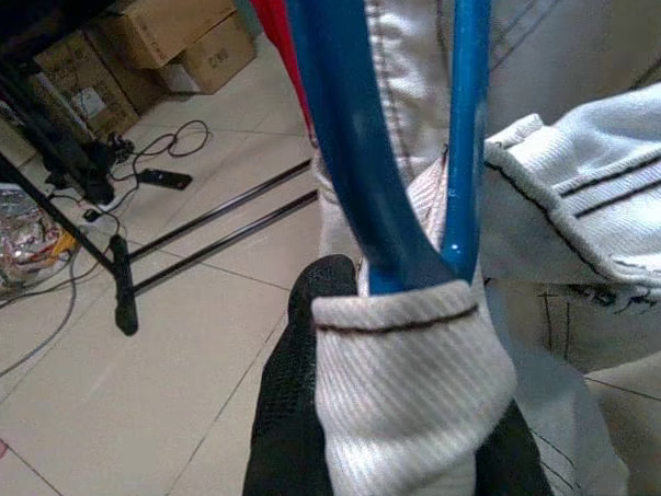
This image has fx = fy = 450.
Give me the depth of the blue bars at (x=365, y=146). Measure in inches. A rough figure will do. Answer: approximately 2 inches
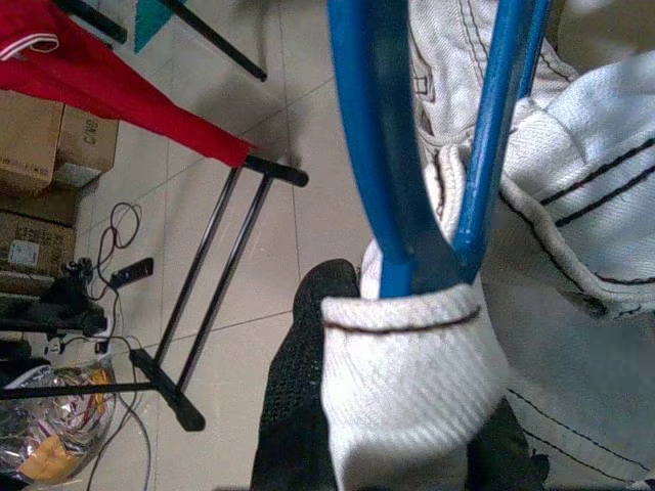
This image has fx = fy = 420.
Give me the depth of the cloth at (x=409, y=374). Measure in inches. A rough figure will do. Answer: approximately 2 inches
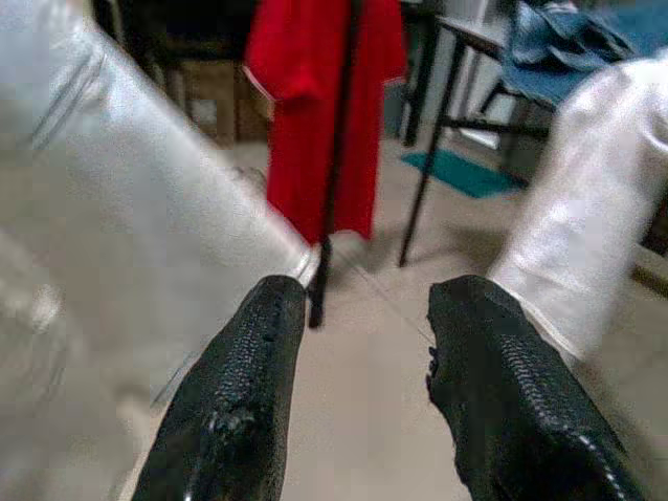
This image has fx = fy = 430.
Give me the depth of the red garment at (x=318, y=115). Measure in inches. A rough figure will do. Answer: approximately 34 inches
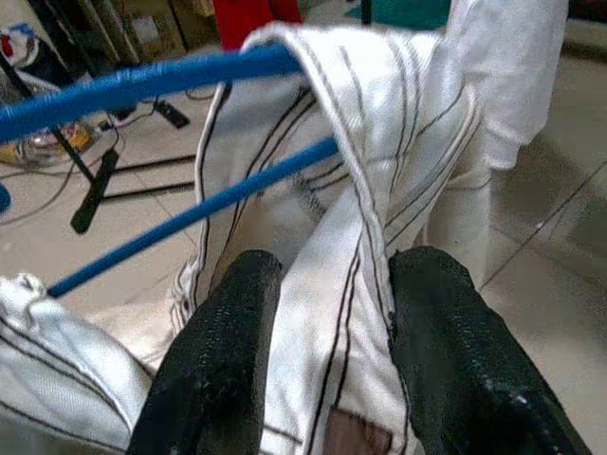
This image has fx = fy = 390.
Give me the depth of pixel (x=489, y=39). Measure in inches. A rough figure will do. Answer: approximately 14 inches
